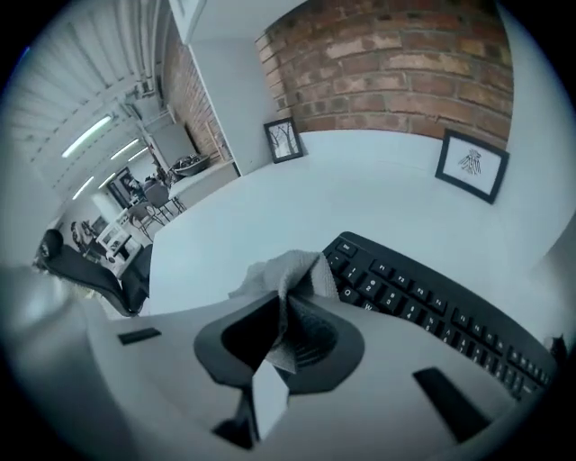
Depth reading at the cloth seen at (x=290, y=278)? (Unit: cm)

10.1

Depth reading at the surface at (x=320, y=276)? (Unit: cm)

10.5

Depth reading at the surface at (x=372, y=257)? (Unit: cm)

11.7

Depth reading at the surface at (x=404, y=200)? (Unit: cm)

18.7

